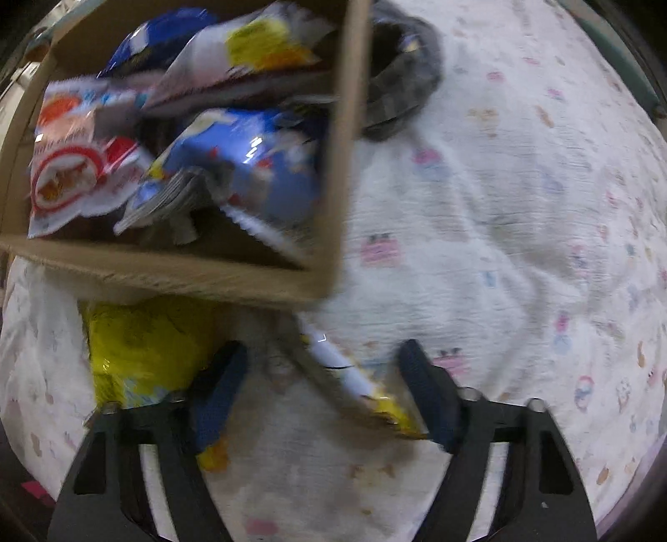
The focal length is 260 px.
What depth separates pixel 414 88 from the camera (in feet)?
0.385

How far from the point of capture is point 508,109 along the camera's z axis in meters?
0.139

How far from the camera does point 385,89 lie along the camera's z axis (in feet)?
0.397

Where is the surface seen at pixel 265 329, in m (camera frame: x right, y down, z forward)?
(-0.030, 0.026, 0.128)

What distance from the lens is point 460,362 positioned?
0.115 m

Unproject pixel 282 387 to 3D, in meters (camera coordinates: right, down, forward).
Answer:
(-0.021, 0.055, 0.121)

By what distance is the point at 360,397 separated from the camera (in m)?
0.091

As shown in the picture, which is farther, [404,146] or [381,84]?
[404,146]

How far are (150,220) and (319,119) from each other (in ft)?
0.283

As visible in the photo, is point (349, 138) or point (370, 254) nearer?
point (349, 138)

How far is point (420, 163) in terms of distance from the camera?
14.5cm

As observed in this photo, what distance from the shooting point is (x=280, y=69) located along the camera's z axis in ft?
0.276

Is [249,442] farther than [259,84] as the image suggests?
Yes

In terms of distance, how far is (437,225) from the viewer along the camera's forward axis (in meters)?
0.138

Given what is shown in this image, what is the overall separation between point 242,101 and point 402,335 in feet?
0.453

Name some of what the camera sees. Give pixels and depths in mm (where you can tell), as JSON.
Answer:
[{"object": "slim brown-and-yellow foil snack packet", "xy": [354, 383], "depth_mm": 92}, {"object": "cardboard box", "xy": [166, 274]}]

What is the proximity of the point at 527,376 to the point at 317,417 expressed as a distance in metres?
0.124

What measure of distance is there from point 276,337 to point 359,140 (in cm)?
13.5
